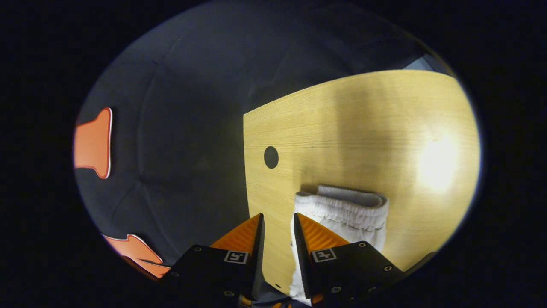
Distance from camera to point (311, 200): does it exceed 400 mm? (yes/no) no
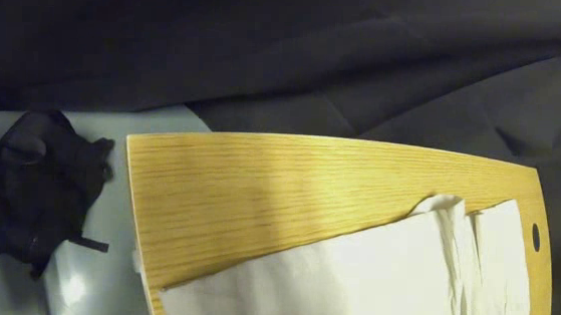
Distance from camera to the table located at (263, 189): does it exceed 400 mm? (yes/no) no
